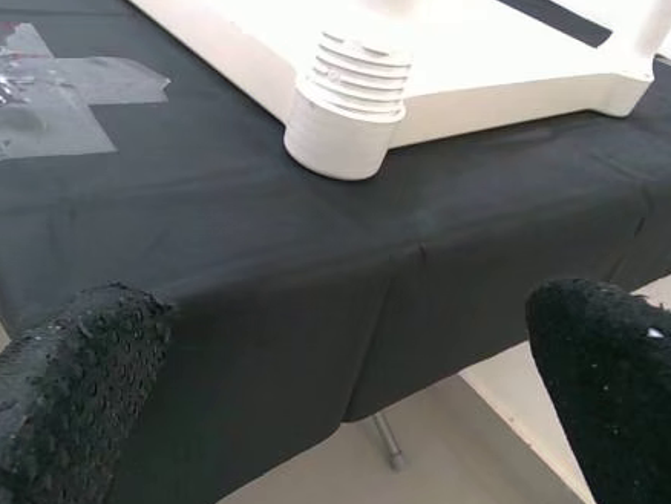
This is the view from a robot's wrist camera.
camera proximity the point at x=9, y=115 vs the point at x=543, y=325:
point at x=543, y=325
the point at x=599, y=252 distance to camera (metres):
0.437
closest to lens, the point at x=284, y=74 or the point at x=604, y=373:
point at x=604, y=373
